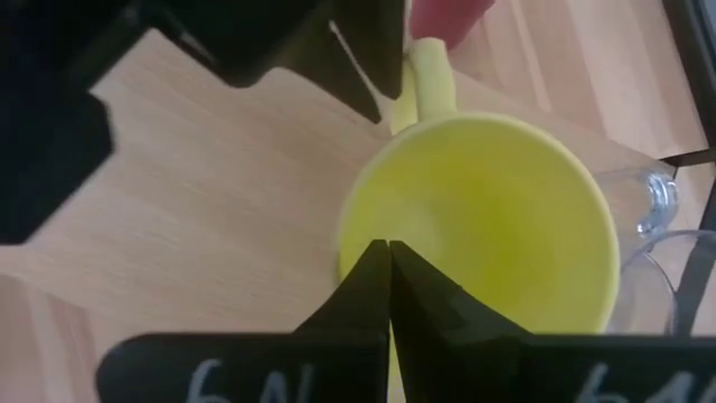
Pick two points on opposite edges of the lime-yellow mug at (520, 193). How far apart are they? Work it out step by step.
True size ≈ 7.7 cm
Edge pixels: (376, 154), (611, 218)
Apparent size = √((611 − 376)² + (218 − 154)²) = 244 px
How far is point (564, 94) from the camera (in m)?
0.365
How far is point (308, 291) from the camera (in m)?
0.194
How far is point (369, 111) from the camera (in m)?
0.139
